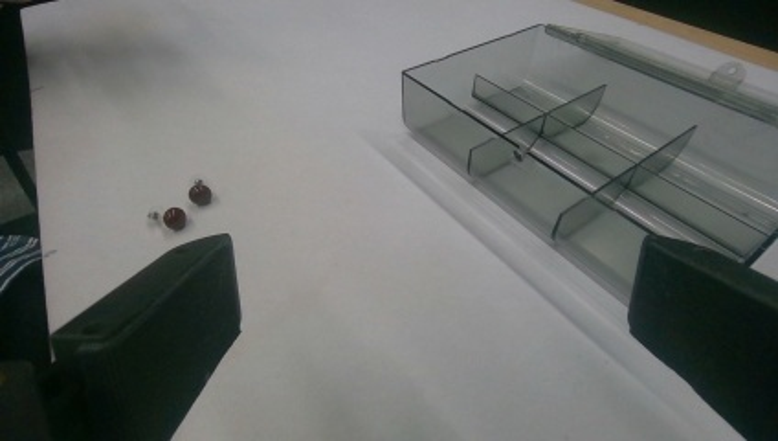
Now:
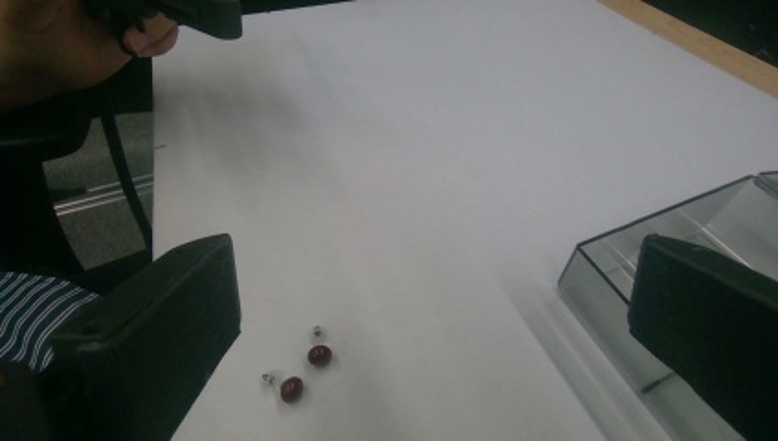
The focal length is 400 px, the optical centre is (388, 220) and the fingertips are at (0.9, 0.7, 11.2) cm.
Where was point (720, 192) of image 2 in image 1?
[519, 35]
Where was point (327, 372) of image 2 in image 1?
[208, 208]
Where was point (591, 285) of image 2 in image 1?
[431, 109]
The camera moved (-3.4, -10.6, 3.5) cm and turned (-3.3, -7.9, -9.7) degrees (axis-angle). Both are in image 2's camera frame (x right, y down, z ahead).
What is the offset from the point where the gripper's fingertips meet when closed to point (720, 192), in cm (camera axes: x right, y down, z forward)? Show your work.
In image 1: (519, 35)
Lens distortion: small
Corrected for the turn = (519, 35) rotated by (3.3, 7.9, 9.7) degrees = (623, 26)
Parallax in y = 26 - 192 = -166 px
Pixels from centre = 26 - 220 = -194 px
Depth = (focal length × move down - pixels from centre × move ahead) / parallax = (400 × (-10.6) - (-194) × 3.5) / (-166) = (-4240 - (-679)) / (-166) = -3561 / (-166) = 21.5 cm
Right of the camera = (x - centre x) × depth / focal length = (720 - 388) × 21.5 / 400 = 17.8 cm
Down from the camera = (y - centre y) × depth / focal length = (192 - 220) × 21.5 / 400 = -1.5 cm
From the fingertips = (right, down, depth) - fingertips = (17.8, -1.5, 21.5) - (0.9, 0.7, 11.2) = (16.9, -2.2, 10.3) cm
Between the fingers? no
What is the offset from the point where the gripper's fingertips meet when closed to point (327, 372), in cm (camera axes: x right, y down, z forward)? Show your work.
In image 1: (208, 208)
Lens distortion: small
Corrected for the turn = (208, 208) rotated by (3.3, 7.9, 9.7) degrees = (276, 162)
Parallax in y = 162 - 372 = -210 px
Pixels from centre = 162 - 220 = -58 px
Depth = (focal length × move down - pixels from centre × move ahead) / parallax = (400 × (-10.6) - (-58) × 3.5) / (-210) = (-4240 - (-203)) / (-210) = -4037 / (-210) = 19.2 cm
Right of the camera = (x - centre x) × depth / focal length = (327 - 388) × 19.2 / 400 = -2.9 cm
Down from the camera = (y - centre y) × depth / focal length = (372 - 220) × 19.2 / 400 = 7.3 cm
From the fingertips = (right, down, depth) - fingertips = (-2.9, 7.3, 19.2) - (0.9, 0.7, 11.2) = (-3.8, 6.6, 8.0) cm
Between the fingers? no
